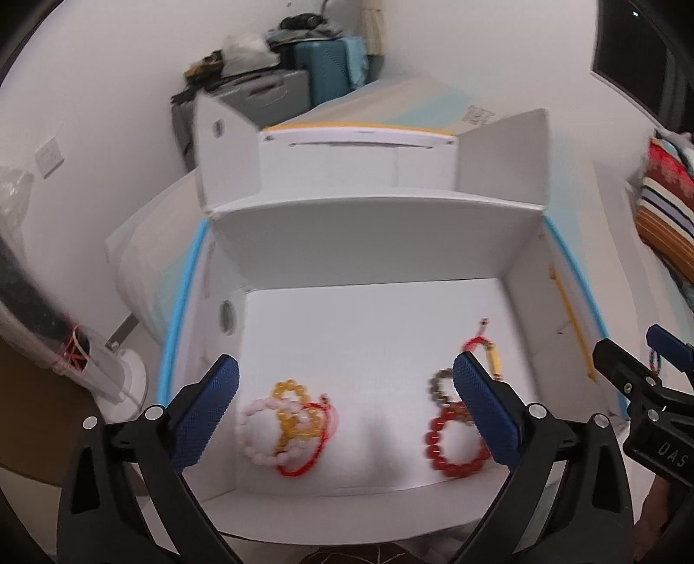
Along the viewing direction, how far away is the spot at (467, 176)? 38.8 centimetres.
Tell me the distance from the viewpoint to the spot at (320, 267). 27.4 centimetres.
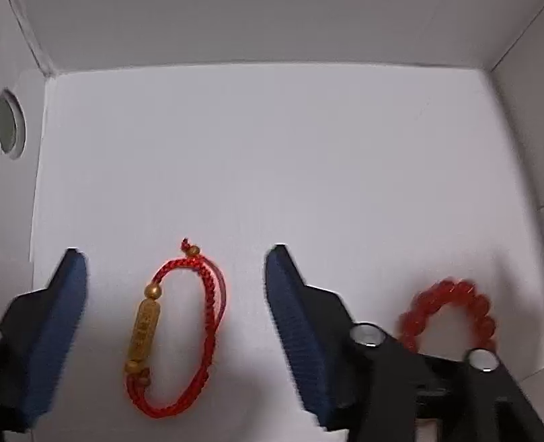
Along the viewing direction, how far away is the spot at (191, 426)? 17.6 centimetres.
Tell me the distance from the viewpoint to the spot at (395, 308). 21.2 centimetres.
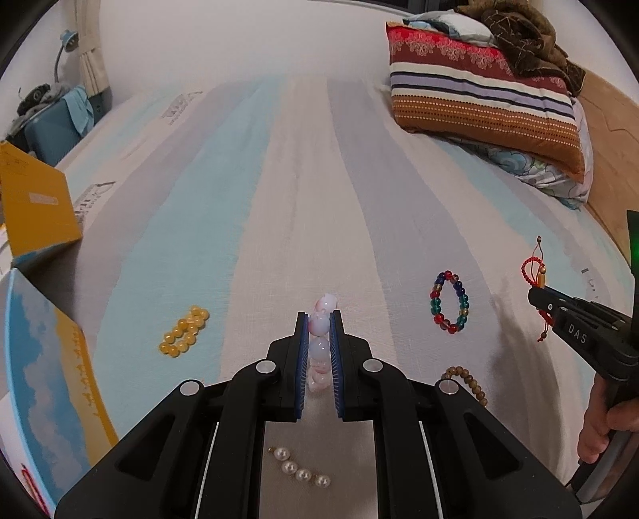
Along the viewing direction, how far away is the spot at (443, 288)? 24.9 centimetres.
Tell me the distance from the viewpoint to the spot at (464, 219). 34.2 centimetres.
